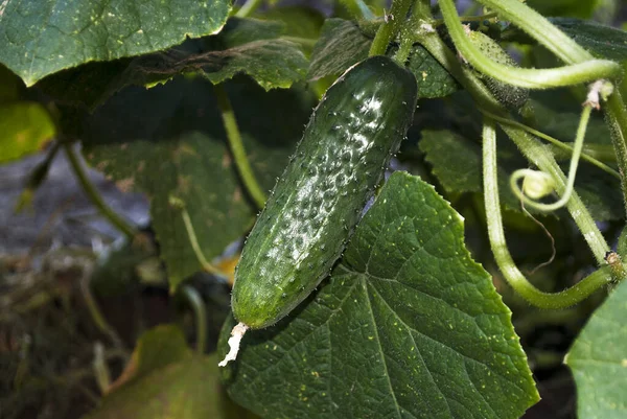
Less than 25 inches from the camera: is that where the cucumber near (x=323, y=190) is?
yes
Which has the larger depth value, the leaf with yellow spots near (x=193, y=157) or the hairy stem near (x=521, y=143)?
the leaf with yellow spots
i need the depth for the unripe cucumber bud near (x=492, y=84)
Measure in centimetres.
41.3 centimetres
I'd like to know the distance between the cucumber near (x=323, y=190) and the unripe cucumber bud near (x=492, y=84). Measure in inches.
3.2 inches
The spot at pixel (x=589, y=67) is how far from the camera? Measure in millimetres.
365 millimetres
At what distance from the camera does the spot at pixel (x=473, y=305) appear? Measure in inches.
14.9 inches
